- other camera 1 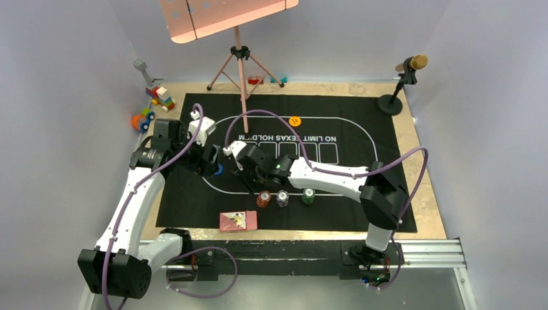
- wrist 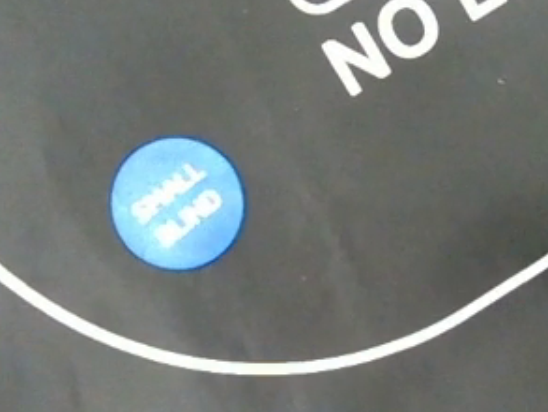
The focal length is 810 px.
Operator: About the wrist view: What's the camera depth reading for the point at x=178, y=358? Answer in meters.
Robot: ~0.307 m
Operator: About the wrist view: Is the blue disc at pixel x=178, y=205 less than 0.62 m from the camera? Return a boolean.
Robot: true
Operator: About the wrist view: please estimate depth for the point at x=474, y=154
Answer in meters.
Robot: ~0.309 m
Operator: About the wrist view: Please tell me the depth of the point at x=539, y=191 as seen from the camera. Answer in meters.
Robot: ~0.309 m
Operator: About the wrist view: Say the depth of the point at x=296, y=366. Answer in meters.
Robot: ~0.308 m
